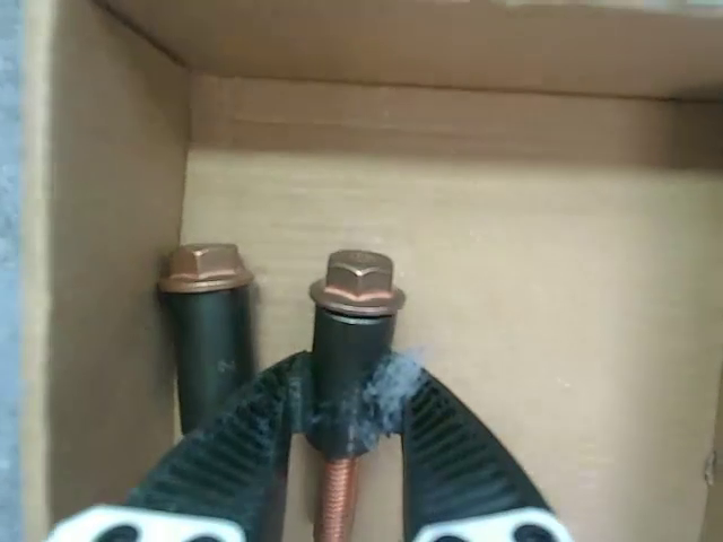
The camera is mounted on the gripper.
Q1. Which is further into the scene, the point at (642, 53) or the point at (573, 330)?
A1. The point at (573, 330).

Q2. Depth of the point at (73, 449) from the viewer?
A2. 8.8 cm.

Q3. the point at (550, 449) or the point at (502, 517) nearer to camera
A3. The point at (502, 517).

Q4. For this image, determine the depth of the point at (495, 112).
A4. 13.3 cm.

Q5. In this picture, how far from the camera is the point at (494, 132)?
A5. 13.3 cm.

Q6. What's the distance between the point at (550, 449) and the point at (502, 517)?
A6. 7.1 cm.

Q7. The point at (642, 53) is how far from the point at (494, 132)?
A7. 3.9 cm.

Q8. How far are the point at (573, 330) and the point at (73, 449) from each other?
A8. 11.8 cm.

